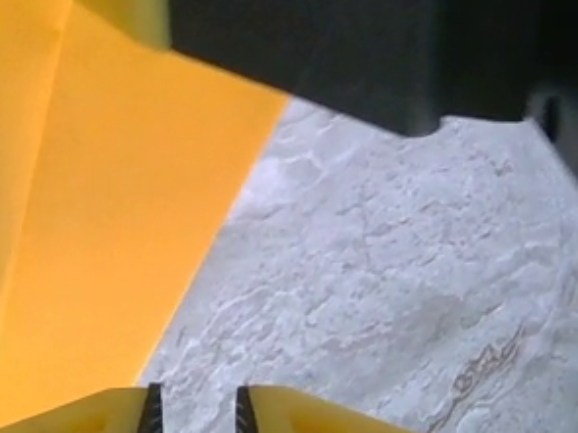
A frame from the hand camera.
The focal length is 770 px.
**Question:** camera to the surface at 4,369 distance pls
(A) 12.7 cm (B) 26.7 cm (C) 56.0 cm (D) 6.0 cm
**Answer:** (A) 12.7 cm

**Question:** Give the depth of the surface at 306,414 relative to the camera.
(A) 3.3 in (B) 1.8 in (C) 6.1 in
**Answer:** (A) 3.3 in

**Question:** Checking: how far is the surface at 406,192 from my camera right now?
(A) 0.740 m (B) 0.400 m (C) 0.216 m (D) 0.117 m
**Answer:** (C) 0.216 m

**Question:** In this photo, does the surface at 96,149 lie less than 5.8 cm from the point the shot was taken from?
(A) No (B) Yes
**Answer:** (A) No

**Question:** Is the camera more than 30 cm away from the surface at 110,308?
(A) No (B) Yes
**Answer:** (A) No

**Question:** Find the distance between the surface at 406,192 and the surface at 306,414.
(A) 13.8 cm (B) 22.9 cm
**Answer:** (A) 13.8 cm

